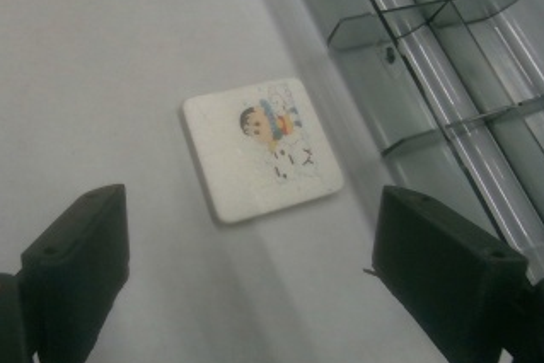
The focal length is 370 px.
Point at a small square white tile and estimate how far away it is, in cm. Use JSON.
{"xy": [270, 167], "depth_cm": 15.7}
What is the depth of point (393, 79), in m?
0.186
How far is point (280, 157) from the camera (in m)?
0.159
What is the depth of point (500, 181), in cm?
17.9
